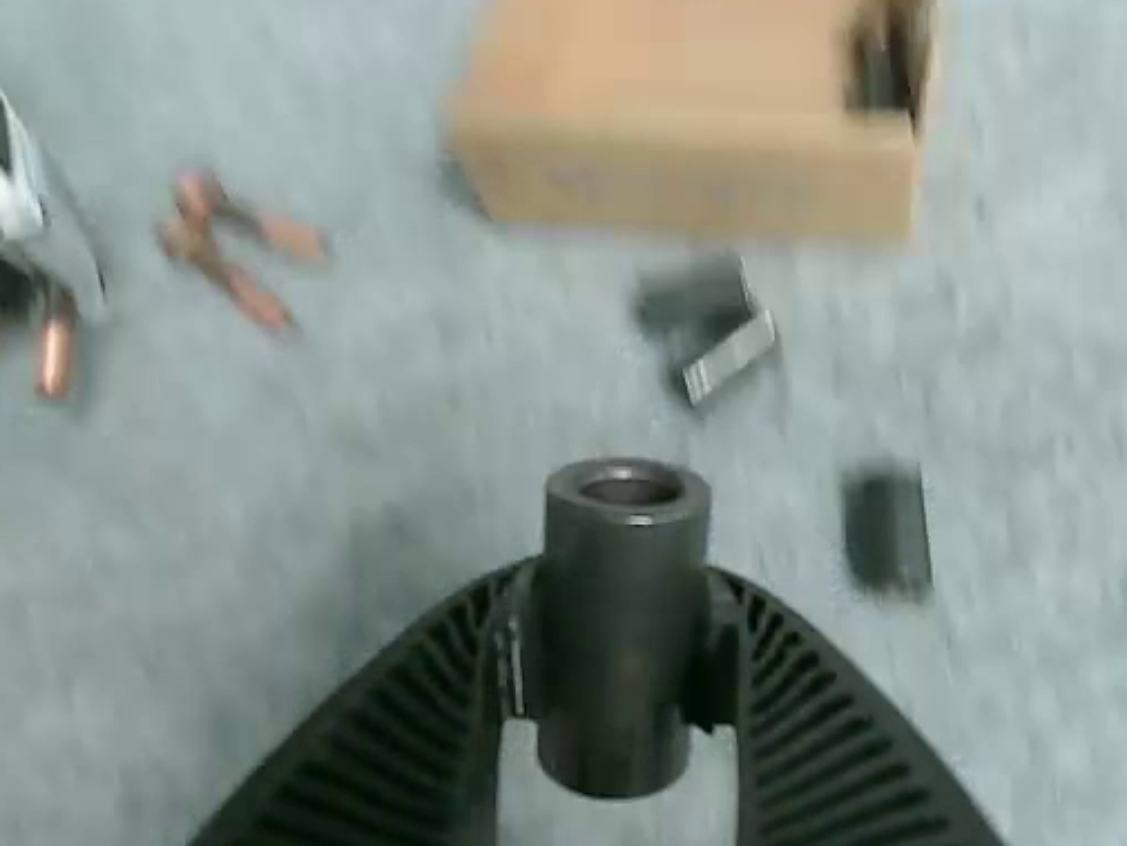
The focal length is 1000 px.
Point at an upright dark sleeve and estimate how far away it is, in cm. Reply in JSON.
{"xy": [625, 610], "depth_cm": 11.2}
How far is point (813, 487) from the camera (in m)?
0.297
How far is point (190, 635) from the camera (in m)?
0.319
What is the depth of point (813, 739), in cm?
9.6
